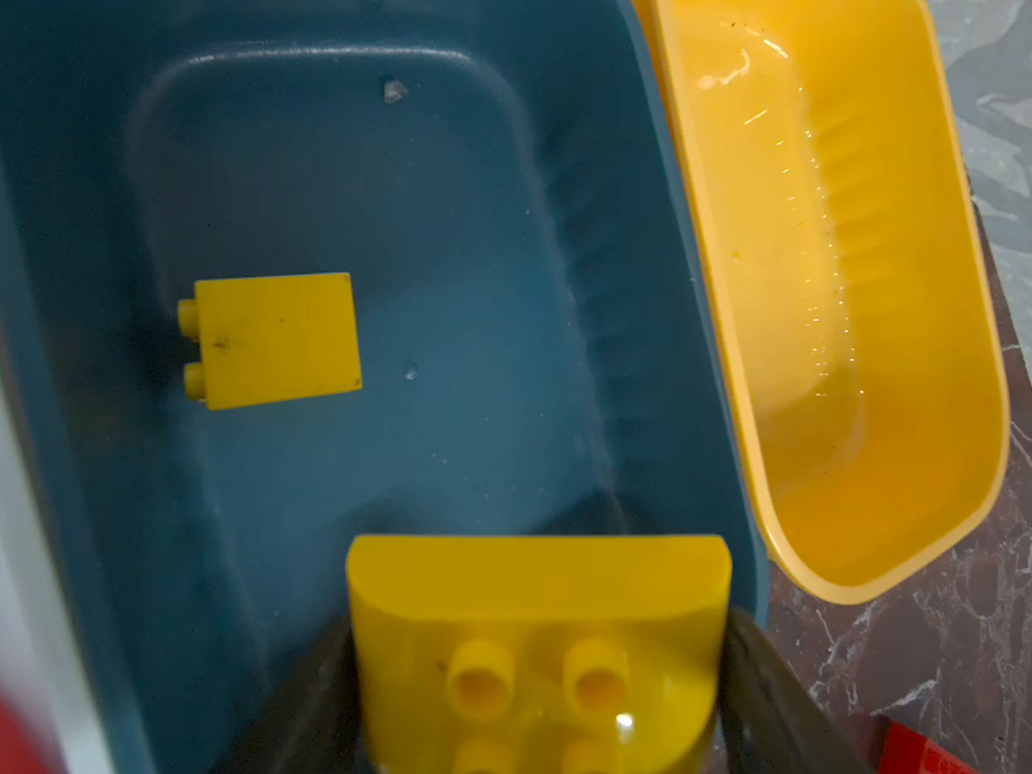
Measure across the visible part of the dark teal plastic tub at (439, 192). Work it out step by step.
Physical size ≈ 16.4 cm
Opposite edges: (7, 355), (684, 197)
Apparent size = √((684 − 7)² + (355 − 197)²) = 695 px
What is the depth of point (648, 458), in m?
0.202
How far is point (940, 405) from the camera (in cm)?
25.7
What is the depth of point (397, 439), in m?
0.187
